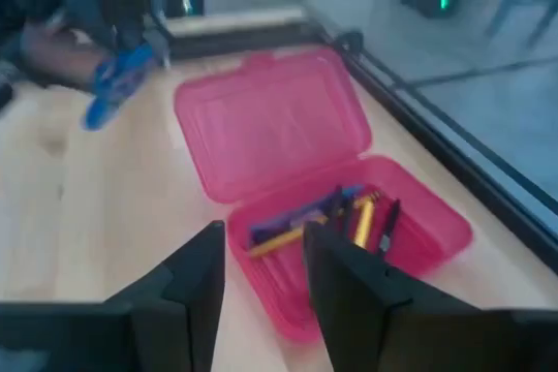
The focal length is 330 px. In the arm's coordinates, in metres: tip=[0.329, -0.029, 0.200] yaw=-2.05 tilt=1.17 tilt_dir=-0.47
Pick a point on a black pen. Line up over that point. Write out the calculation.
Black pen: at (384, 243)
Spot straight below the gripper: below the picture
Gap right in the picture ≈ 0.141 m
Gap up in the picture ≈ 0.136 m
Picture right, in the arm's axes = (cos(yaw), sin(yaw)) = (cos(-2.05), sin(-2.05)) = (-0.461, -0.887)
Picture up, in the arm's axes = (-sin(yaw), cos(yaw)) = (0.887, -0.461)
Move = gap right * picture right + gap up * picture up = 0.141 * (-0.461, -0.887) + 0.136 * (0.887, -0.461) = (0.056, -0.188) m
New position = tip + move = (0.329, -0.029) + (0.056, -0.188) = (0.385, -0.217) m
Length of the move = sqrt(0.056^2 + (-0.188)^2) = 0.196 m
Lined up to begin with (within 0.02 m)? 0.196 >= 0.02, so no
